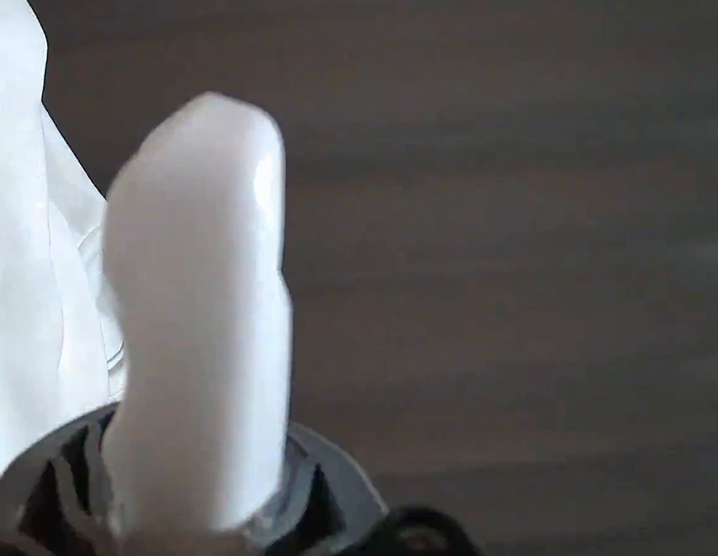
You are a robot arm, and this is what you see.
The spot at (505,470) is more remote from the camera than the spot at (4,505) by 114.8 cm.
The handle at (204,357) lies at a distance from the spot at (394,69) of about 91.6 cm.
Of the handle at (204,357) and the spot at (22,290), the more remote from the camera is the spot at (22,290).
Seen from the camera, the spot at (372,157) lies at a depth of 98.9 cm.
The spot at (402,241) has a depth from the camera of 105.3 cm.
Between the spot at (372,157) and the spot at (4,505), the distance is 94.0 cm.
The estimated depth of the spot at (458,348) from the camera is 113.4 cm.
